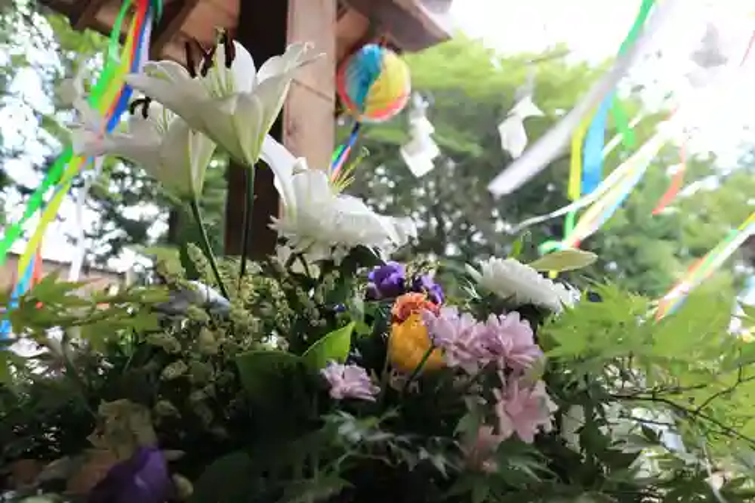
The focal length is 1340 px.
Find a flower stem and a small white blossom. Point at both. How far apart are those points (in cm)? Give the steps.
Flower stem: at (246, 221), depth ≈ 126.8 cm
Small white blossom: at (521, 284), depth ≈ 128.3 cm
Difference in the image plane ≈ 26.9 cm
Depth difference = 128.3 − 126.8 = 1.5 cm
Total distance = √(difference in the image plane² + depth difference²) = √(26.9² + 1.5²) = 26.9 cm
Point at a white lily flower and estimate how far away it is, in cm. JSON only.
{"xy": [225, 92], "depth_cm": 123.1}
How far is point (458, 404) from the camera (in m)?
1.188
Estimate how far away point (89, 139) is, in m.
1.278
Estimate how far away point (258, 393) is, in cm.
117.2
